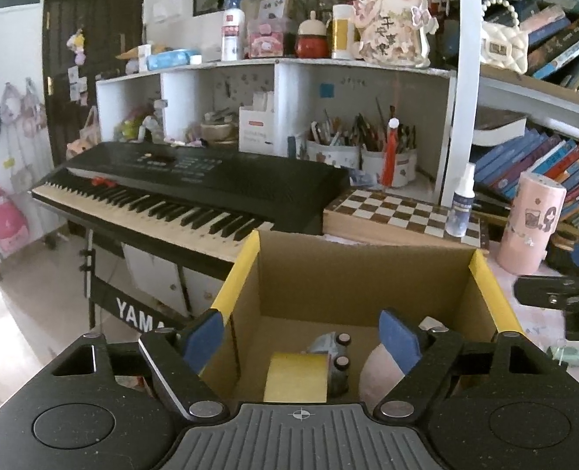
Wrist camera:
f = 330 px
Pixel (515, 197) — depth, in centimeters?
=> 43.4 cm.
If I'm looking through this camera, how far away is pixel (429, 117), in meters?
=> 0.756 m.
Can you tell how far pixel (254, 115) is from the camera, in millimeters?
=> 798 mm.
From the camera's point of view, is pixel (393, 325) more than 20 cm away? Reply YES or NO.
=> NO.
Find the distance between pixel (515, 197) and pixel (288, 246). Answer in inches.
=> 15.2 in.
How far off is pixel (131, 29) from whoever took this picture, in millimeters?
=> 1084 mm.
